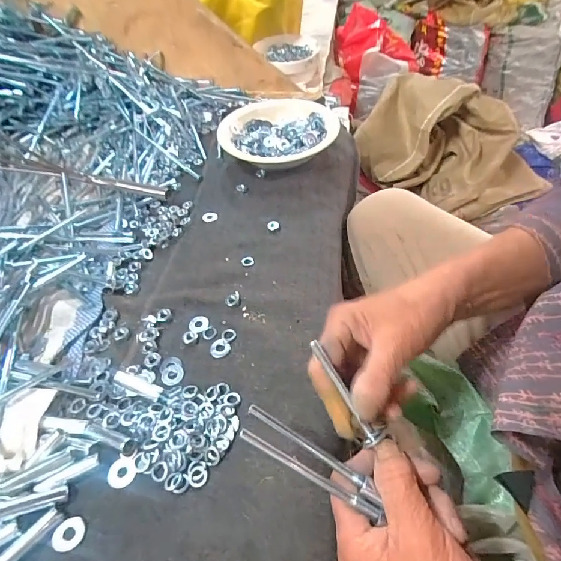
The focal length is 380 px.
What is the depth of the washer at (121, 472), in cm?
27.6
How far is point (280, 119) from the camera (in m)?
0.53
